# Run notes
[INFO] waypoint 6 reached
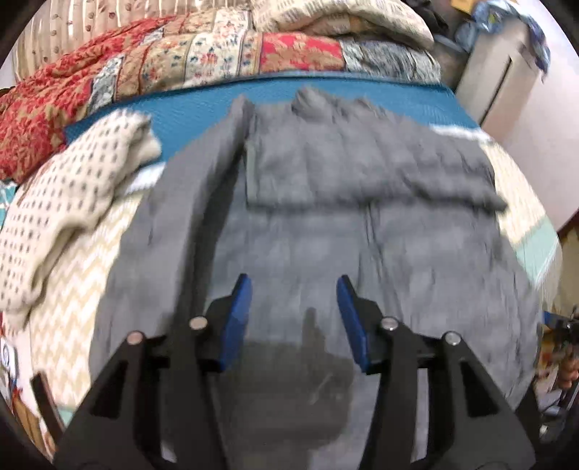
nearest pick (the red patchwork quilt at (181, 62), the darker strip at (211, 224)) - The darker strip.
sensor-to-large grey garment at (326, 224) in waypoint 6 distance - 23cm.
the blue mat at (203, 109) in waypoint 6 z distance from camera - 38cm.
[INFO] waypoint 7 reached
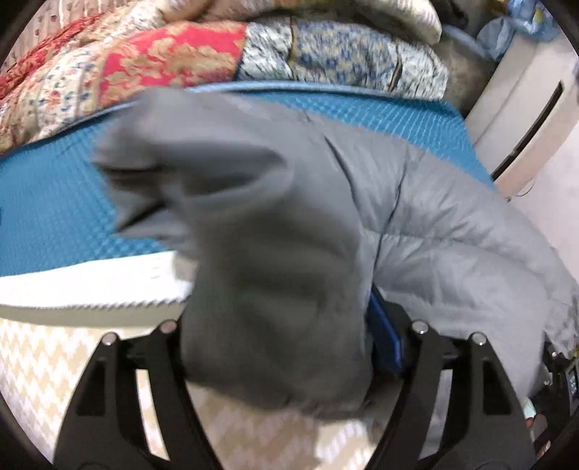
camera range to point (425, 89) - 32cm.
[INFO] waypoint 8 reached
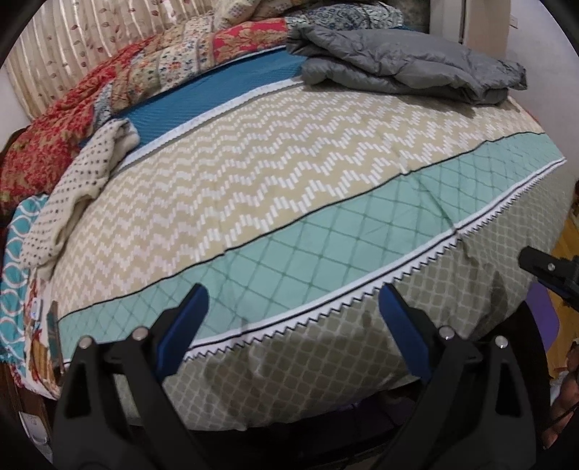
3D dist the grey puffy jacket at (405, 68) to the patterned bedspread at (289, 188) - 27cm.
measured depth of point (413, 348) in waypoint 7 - 6cm.
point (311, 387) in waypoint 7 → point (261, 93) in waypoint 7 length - 33cm.
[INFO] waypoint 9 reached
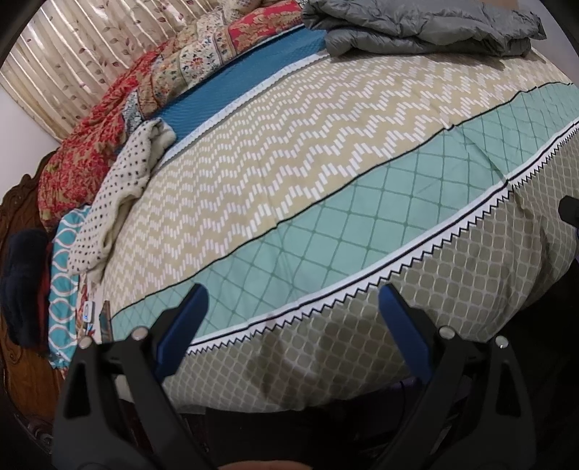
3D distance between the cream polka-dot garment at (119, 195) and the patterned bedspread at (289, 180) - 39cm.
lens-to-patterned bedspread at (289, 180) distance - 24cm.
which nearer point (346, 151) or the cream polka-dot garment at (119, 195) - Point (346, 151).
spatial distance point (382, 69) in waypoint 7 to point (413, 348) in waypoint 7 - 41cm.
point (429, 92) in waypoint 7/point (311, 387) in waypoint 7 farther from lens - Point (429, 92) in waypoint 7.
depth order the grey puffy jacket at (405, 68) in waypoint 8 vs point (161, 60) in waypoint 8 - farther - Point (161, 60) in waypoint 8.
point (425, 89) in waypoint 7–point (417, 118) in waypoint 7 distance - 8cm.
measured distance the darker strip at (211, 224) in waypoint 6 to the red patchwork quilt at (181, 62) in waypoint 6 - 46cm.
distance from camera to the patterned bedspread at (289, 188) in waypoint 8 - 23cm.
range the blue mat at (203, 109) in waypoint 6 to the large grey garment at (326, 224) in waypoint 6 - 36cm.
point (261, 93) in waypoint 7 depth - 27cm.
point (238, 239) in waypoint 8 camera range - 22cm.
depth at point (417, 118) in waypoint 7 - 32cm.
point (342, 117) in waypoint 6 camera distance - 30cm.
